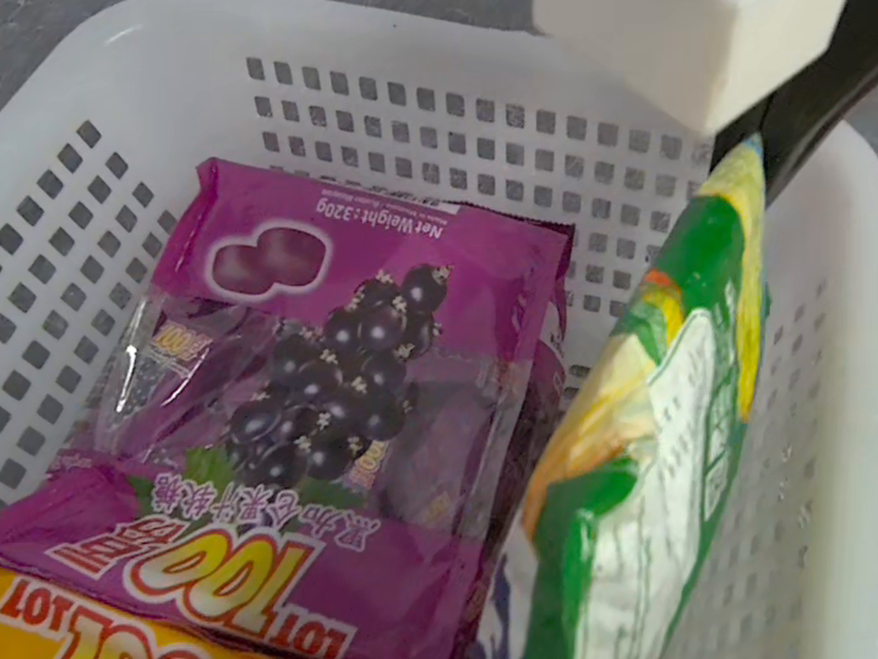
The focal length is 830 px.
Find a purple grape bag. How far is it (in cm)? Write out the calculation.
Position in the image: (271, 497)
Edge pixels: (205, 631), (369, 192)
Apparent size = √((369 − 205)² + (631 − 192)²) = 469 px
Real size ≈ 12.7 cm
Depth = focal length × real size ÷ apparent size = 830 × 12.7 ÷ 469 = 22.5 cm
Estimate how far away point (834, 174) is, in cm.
22.7
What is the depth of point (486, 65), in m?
0.262
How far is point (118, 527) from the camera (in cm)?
22.5
